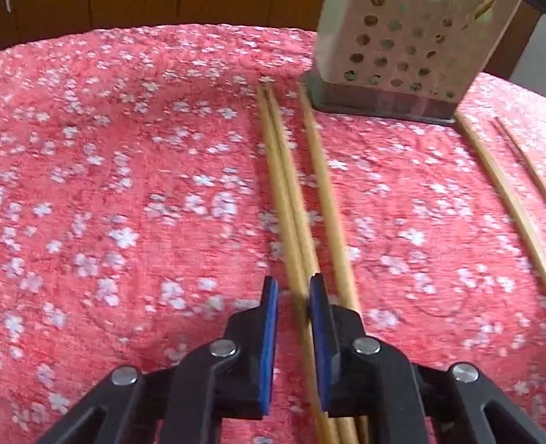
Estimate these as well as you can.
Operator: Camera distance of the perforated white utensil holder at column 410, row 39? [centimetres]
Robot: I'd say 17.3 cm.
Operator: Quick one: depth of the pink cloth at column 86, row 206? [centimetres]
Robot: It's 14.9 cm away.
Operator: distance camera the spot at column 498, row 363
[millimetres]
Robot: It's roughly 122 mm from the lens.
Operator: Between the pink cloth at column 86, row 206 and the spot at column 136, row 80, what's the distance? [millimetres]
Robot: 125 mm
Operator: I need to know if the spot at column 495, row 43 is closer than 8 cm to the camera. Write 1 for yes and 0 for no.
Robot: 0
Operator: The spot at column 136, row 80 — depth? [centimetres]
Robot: The depth is 22.0 cm.
